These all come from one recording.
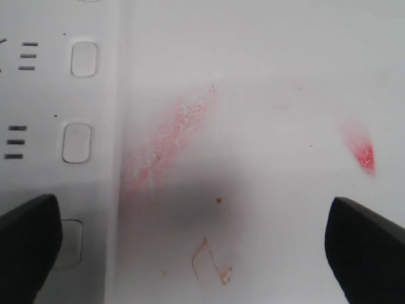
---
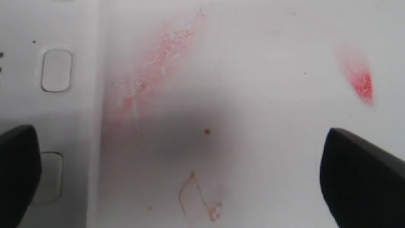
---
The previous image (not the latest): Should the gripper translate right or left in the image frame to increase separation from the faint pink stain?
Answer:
left
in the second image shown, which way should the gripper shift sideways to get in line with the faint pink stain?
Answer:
right
